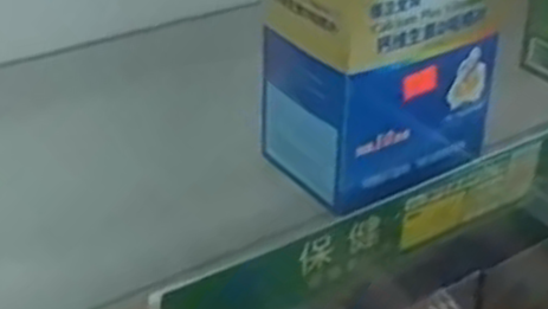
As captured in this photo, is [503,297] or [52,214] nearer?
[503,297]

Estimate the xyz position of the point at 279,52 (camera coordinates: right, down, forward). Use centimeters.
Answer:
(0.3, -4.9, 44.5)

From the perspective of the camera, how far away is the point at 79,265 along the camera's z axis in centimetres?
77.0

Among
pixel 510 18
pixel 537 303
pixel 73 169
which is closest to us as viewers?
pixel 510 18

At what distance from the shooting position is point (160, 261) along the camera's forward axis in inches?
30.14

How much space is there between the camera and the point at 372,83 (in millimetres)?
411

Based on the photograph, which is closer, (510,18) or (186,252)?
(510,18)

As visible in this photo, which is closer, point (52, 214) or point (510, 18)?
point (510, 18)

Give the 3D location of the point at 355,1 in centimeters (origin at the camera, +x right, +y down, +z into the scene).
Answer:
(3.5, -6.5, 39.2)

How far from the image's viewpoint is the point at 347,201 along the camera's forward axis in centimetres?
44.5

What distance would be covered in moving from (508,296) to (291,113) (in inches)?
11.42

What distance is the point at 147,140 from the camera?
0.705m

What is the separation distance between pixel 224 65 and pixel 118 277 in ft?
0.735

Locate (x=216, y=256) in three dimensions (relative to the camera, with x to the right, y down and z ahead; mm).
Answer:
(-47, 83, 761)

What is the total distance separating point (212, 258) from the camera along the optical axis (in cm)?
76.3

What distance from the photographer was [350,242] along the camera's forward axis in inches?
16.65

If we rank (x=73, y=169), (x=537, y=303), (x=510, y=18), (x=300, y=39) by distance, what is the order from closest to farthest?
1. (x=300, y=39)
2. (x=510, y=18)
3. (x=537, y=303)
4. (x=73, y=169)

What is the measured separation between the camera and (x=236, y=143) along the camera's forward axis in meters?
0.695

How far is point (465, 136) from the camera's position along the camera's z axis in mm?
470

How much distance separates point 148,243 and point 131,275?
0.114 ft

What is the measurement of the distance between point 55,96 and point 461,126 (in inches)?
13.55

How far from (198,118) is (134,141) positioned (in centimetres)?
5.6
